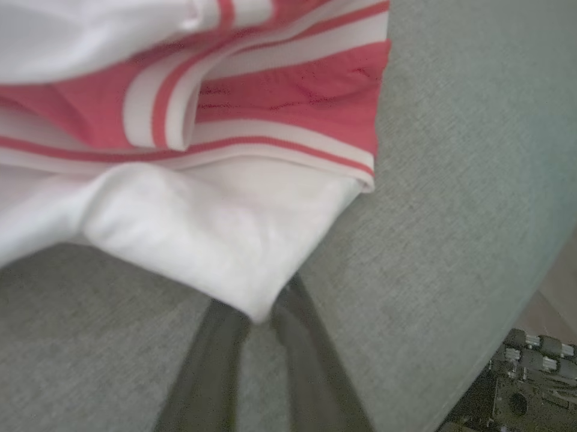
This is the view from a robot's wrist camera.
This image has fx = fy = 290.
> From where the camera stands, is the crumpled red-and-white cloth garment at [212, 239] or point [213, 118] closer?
I'd say the crumpled red-and-white cloth garment at [212, 239].
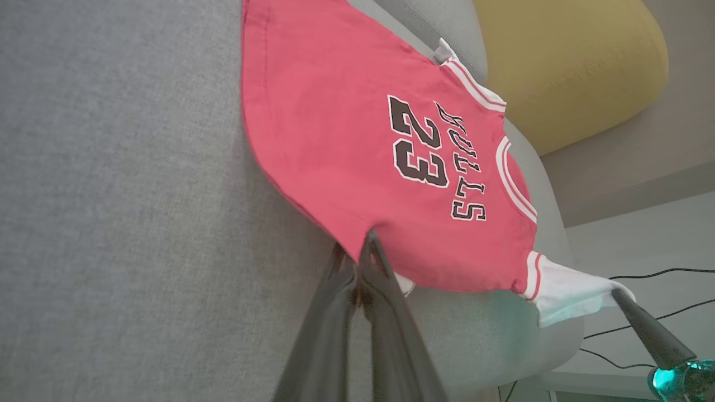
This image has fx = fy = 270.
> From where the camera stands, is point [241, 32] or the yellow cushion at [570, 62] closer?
I'd say point [241, 32].
